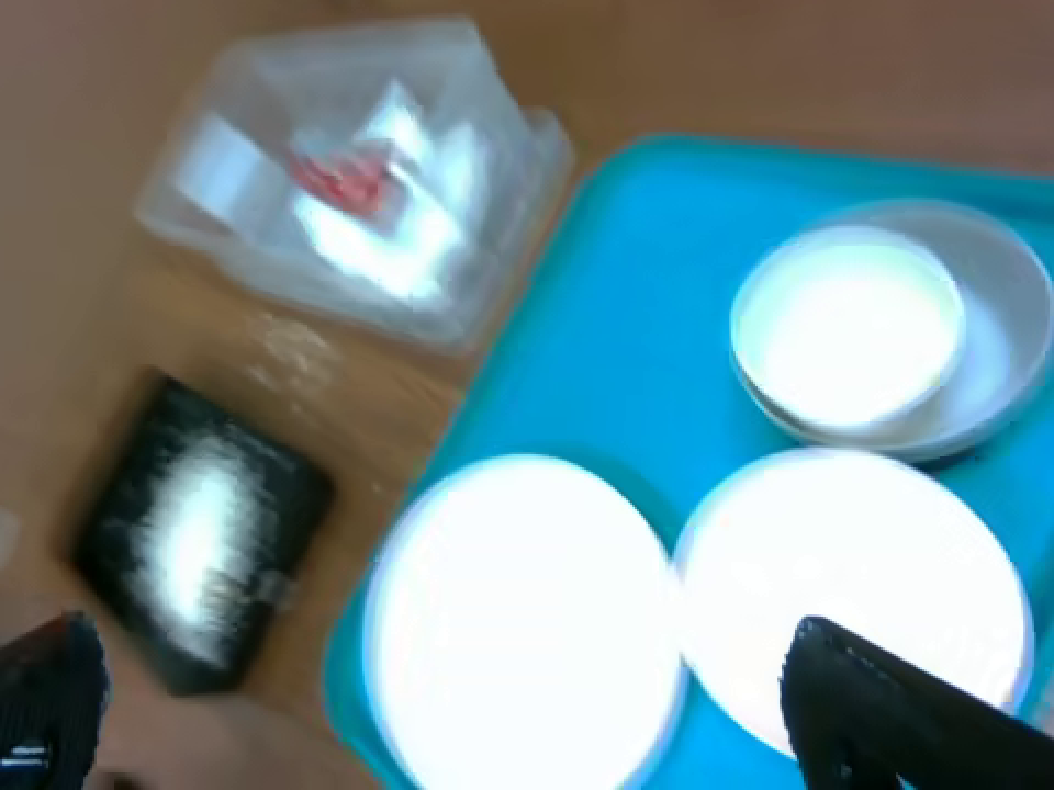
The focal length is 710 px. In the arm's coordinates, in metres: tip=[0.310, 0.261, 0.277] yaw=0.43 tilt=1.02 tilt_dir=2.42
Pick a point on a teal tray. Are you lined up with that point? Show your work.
Teal tray: pixel (607, 387)
Going straight down, the gripper lands at: (795, 721)
Error right in the image: about -0.068 m
Error up in the image: about 0.178 m
Image right, in the arm's axes = (cos(yaw), sin(yaw)) = (cos(0.43), sin(0.43)) = (0.909, 0.417)
Image up, in the arm's axes = (-sin(yaw), cos(yaw)) = (-0.417, 0.909)
Move = error right * image right + error up * image up = -0.068 * (0.909, 0.417) + 0.178 * (-0.417, 0.909) = (-0.136, 0.133) m
Target = tip + move = (0.310, 0.261) + (-0.136, 0.133) = (0.174, 0.394) m
Length of the move = sqrt((-0.136)^2 + 0.133^2) = 0.190 m
Lined up (within 0.02 m)? 0.190 >= 0.02, so no
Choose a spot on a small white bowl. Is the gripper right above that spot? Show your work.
Small white bowl: pixel (846, 308)
Going straight down, the gripper lands at: (795, 721)
Error right in the image: about 0.059 m
Error up in the image: about 0.138 m
Image right, in the arm's axes = (cos(yaw), sin(yaw)) = (cos(0.43), sin(0.43)) = (0.909, 0.417)
Image up, in the arm's axes = (-sin(yaw), cos(yaw)) = (-0.417, 0.909)
Move = error right * image right + error up * image up = 0.059 * (0.909, 0.417) + 0.138 * (-0.417, 0.909) = (-0.004, 0.150) m
Target = tip + move = (0.310, 0.261) + (-0.004, 0.150) = (0.306, 0.411) m
Length of the move = sqrt((-0.004)^2 + 0.150^2) = 0.150 m
Lined up (within 0.02 m)? 0.150 >= 0.02, so no
